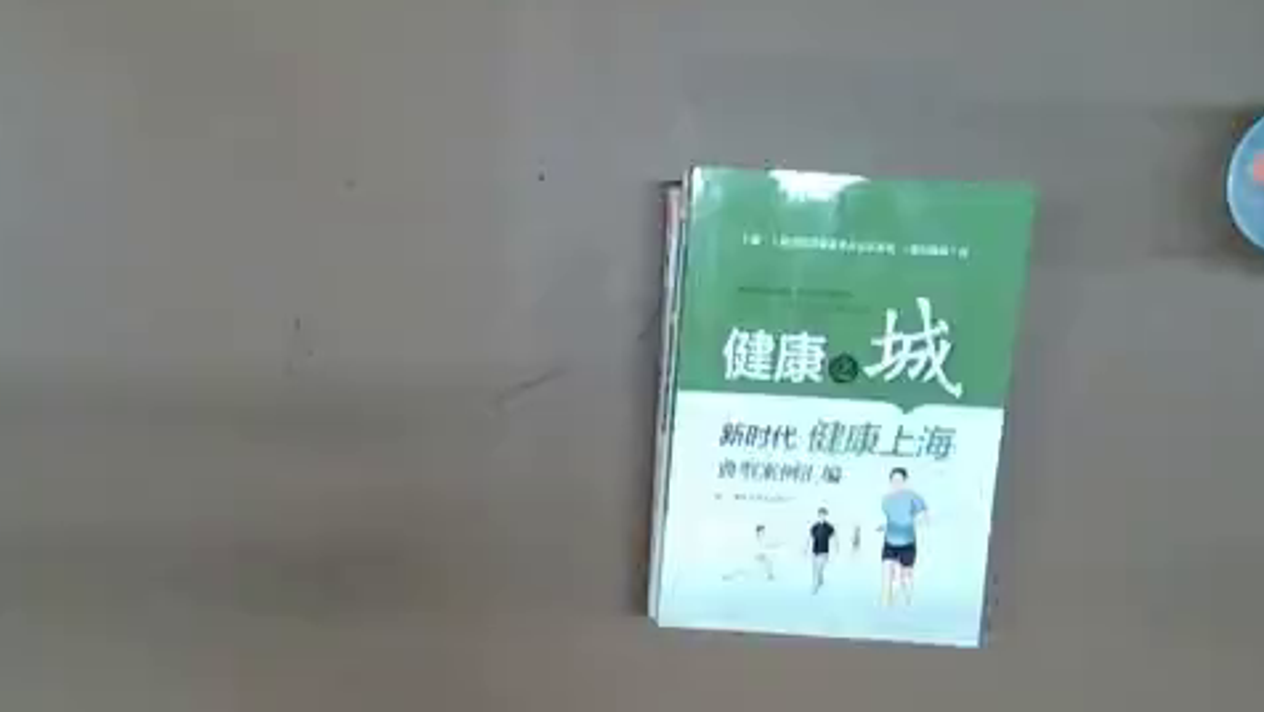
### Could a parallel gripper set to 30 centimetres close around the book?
Yes

